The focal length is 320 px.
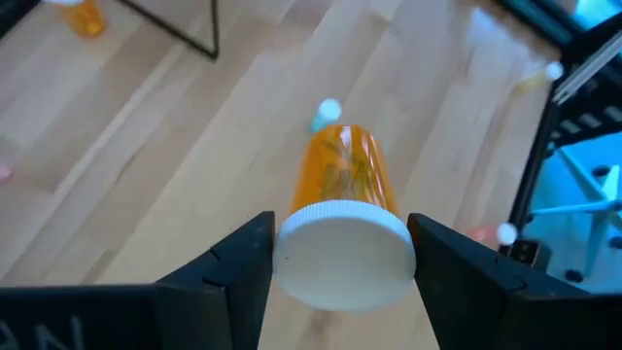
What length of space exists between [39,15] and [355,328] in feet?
1.798

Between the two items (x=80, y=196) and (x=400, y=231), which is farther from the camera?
(x=80, y=196)

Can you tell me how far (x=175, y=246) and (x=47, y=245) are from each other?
129 millimetres

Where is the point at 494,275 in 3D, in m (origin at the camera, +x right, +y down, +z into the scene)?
(0.037, 0.020, 0.065)

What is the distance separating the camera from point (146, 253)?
1.185 ft

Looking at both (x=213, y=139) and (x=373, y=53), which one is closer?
(x=213, y=139)

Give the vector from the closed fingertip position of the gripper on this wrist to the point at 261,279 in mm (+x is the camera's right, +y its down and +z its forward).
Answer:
(-25, 9, -21)

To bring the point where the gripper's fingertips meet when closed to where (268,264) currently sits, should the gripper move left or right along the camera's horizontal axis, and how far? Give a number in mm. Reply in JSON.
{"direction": "left", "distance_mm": 24}

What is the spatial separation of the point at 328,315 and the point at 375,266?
34.3cm

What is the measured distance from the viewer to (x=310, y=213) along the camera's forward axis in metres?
0.092

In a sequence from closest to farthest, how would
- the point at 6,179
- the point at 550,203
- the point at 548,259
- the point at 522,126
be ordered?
the point at 6,179
the point at 548,259
the point at 522,126
the point at 550,203

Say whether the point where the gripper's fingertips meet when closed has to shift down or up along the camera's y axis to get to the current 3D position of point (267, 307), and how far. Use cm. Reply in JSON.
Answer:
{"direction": "down", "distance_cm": 14.0}

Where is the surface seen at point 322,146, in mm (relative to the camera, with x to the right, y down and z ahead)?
(4, -14, 134)

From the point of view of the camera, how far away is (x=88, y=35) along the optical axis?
0.383 metres

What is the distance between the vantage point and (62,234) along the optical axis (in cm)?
34.1

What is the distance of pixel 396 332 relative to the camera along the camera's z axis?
1.403 feet

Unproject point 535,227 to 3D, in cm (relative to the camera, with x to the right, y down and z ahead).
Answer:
(115.3, 25.0, 162.1)

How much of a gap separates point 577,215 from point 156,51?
2.144m

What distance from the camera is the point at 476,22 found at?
22.42 inches

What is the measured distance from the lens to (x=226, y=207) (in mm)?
395

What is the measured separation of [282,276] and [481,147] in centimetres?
51.9

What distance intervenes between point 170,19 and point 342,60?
0.803 ft

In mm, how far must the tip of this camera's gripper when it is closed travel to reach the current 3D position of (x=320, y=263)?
16

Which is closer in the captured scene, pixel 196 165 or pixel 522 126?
pixel 196 165

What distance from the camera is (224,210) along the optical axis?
39.3 cm

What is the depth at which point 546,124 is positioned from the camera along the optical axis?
22.35 inches

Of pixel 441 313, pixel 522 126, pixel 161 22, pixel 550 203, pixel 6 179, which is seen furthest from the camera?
pixel 550 203
